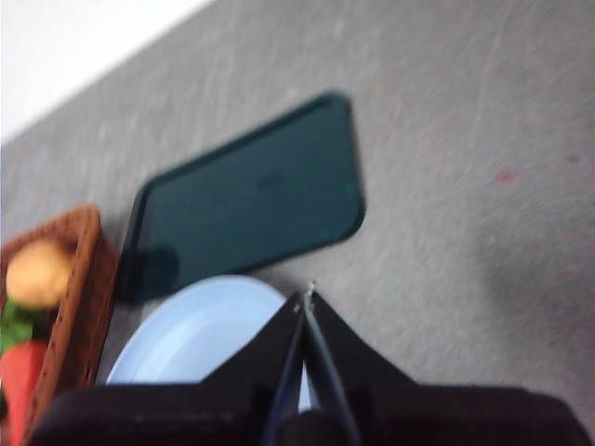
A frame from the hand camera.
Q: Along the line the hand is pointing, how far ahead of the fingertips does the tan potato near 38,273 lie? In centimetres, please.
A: Still 24.3 cm.
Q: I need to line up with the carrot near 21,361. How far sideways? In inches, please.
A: From here, 9.9 in left.
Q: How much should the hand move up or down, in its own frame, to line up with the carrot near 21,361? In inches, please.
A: Move 7.0 in down.
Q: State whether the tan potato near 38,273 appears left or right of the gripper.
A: It's left for the tan potato near 38,273.
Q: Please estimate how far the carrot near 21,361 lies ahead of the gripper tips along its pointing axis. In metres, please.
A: Estimated 0.198 m.
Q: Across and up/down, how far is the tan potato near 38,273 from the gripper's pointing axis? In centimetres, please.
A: Move 24.7 cm left and 11.4 cm down.
